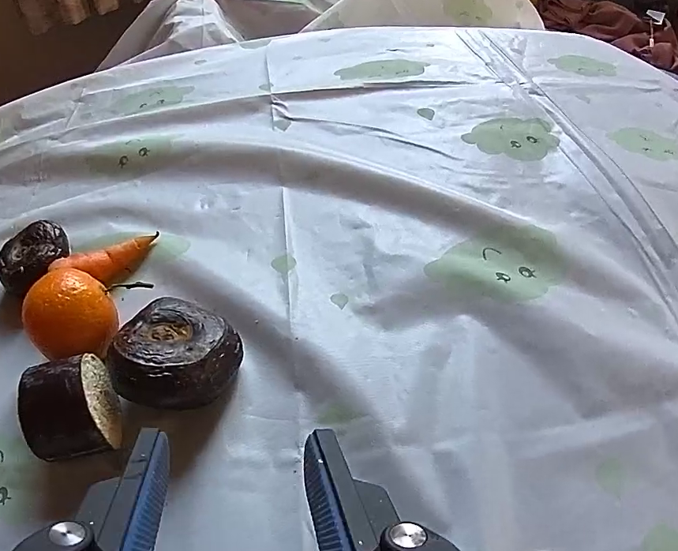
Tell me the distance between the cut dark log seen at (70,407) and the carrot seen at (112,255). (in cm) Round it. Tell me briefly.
They're about 10 centimetres apart.
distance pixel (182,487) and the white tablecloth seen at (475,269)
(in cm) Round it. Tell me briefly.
It comes to 15 centimetres.
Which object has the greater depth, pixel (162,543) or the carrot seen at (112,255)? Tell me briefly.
The carrot seen at (112,255) is farther.
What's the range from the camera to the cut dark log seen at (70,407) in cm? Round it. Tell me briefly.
About 13 centimetres from the camera.
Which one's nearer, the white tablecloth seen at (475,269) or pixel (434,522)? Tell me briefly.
Pixel (434,522) is closer to the camera.
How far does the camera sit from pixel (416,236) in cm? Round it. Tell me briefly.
Close to 22 centimetres.
